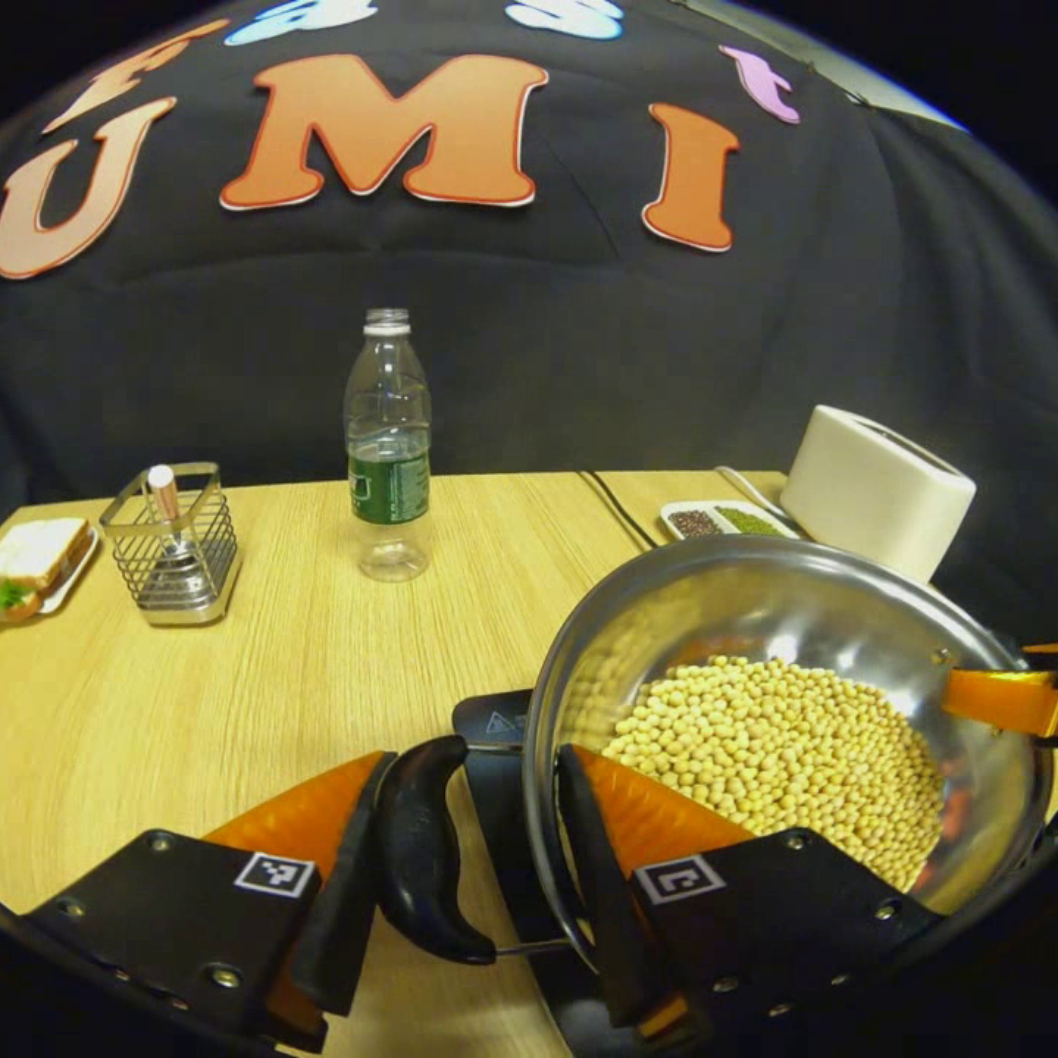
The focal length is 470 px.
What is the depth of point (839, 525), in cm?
45.3
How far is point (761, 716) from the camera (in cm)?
19.1
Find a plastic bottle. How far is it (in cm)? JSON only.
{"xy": [384, 401], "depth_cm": 30.5}
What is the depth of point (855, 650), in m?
0.207
